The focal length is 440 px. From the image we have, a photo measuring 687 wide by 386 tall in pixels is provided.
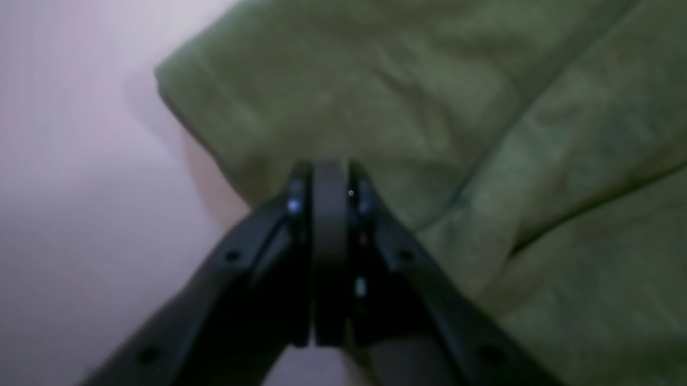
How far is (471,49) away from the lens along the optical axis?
13.8 cm

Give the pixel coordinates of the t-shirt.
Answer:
[527, 117]

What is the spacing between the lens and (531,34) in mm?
137

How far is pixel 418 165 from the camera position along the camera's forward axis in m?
0.142

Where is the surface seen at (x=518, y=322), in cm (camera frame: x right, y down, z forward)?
(5.6, 4.2, 14.2)

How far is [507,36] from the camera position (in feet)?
0.451

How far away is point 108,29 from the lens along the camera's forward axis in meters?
0.138

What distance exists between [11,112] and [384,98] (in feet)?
0.421

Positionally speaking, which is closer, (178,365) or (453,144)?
(178,365)

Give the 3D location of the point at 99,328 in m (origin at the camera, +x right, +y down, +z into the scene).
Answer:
(-0.097, 0.054, 0.167)

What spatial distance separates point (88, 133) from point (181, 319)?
0.107 meters

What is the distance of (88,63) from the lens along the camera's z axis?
14.0cm

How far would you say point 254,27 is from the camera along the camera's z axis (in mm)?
133

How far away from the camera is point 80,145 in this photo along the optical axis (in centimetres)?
14.7

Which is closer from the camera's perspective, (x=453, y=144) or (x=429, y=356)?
(x=429, y=356)

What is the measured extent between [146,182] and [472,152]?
4.32 inches

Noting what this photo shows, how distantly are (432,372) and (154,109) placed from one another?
4.66 inches
